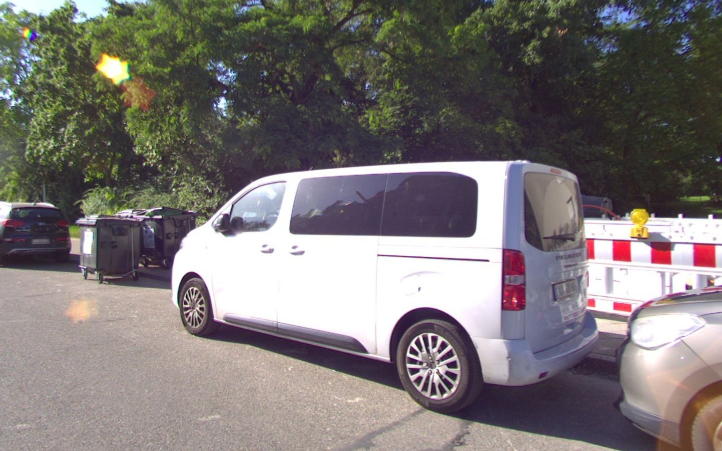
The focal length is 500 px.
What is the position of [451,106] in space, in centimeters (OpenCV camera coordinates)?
(300, -390, 1669)

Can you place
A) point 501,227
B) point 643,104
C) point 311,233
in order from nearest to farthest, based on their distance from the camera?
point 501,227 → point 311,233 → point 643,104

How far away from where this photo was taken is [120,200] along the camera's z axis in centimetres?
1778

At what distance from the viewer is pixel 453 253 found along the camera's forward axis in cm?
370

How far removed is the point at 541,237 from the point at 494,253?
0.37 meters

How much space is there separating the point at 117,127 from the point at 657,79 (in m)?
22.4

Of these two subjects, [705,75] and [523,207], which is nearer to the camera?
[523,207]

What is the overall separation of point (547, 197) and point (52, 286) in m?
9.13

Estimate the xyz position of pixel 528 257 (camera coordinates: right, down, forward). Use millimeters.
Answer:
(1144, 211, 3498)

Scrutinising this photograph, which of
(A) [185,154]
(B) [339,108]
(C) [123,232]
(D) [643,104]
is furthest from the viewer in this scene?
(D) [643,104]

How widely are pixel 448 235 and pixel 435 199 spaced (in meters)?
0.28

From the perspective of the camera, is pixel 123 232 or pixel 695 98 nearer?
pixel 123 232

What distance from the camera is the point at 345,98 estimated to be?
13.1 metres

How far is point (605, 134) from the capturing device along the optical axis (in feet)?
78.7

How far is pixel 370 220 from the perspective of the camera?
426cm

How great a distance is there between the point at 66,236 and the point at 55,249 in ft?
1.37

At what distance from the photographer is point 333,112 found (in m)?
12.6

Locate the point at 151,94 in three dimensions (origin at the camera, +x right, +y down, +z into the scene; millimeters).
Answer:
(-4874, -2957, 11239)

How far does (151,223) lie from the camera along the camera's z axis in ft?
37.0

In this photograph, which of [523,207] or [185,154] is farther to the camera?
[185,154]

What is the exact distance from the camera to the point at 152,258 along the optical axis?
11578mm

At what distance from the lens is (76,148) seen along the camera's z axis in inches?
741

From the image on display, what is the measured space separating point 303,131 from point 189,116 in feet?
9.21
